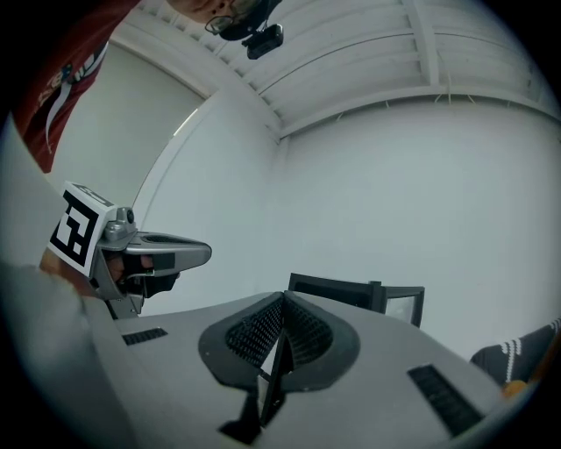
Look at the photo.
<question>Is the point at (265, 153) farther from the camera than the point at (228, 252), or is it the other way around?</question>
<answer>My answer is the point at (265, 153).</answer>
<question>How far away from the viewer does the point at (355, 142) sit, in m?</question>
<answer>It's roughly 1.07 m from the lens.</answer>
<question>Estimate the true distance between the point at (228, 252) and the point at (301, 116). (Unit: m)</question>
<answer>About 1.87 m, straight-line.</answer>
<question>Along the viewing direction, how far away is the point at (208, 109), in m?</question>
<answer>Roughly 0.95 m.</answer>
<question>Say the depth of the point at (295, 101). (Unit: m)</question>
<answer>I'd say 1.29 m.</answer>
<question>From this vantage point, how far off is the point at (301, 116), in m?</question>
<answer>Maybe 1.47 m.</answer>
